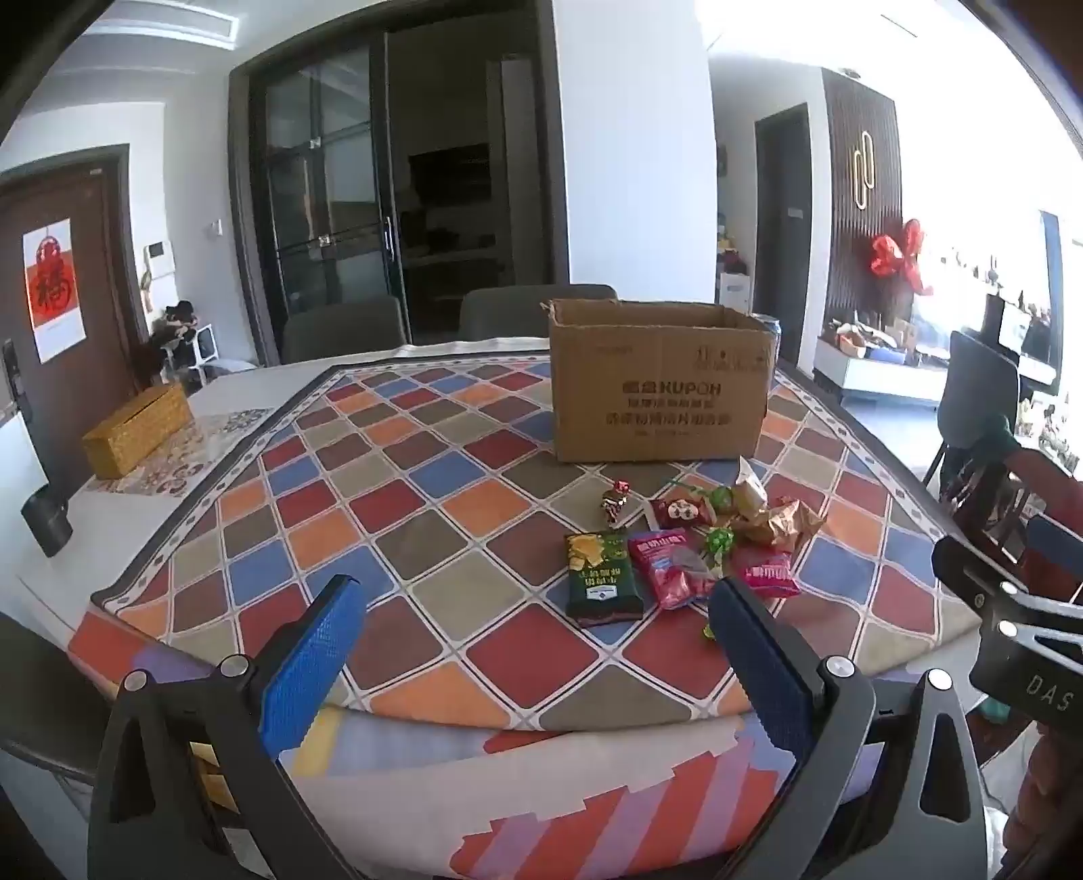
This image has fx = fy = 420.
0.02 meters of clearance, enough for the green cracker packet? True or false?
false
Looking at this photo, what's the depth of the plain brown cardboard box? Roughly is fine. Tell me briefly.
Close to 0.39 meters.
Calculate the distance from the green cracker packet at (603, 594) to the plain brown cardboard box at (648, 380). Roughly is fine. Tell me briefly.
Best guess: 0.21 meters.
